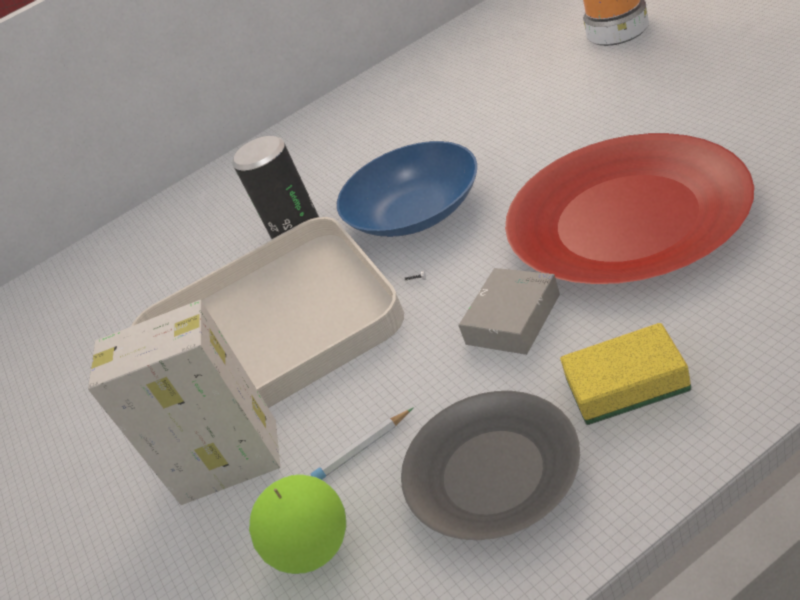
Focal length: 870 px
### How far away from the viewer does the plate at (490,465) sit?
About 71.6 cm from the camera.

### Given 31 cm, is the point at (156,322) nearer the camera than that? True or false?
False.

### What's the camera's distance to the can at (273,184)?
About 100.9 cm from the camera.

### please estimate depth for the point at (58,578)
Looks like 78.1 cm.

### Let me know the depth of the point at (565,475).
That's 67.0 cm.

